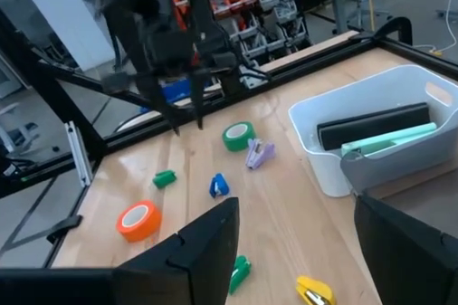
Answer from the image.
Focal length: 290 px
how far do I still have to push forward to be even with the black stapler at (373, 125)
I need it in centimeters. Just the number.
29.2
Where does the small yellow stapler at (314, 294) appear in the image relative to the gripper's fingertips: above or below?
Below
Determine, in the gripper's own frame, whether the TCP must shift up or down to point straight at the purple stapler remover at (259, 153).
down
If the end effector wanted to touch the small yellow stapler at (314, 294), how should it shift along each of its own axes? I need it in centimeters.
3.2 right, then 15.9 down, then 11.4 forward
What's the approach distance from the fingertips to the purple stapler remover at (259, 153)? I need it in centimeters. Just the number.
35.5
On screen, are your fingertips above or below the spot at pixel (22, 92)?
Below
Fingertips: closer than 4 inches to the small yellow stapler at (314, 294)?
No
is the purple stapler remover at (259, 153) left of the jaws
Yes
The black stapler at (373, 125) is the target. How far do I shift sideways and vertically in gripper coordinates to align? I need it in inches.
5.2 right, then 1.7 down
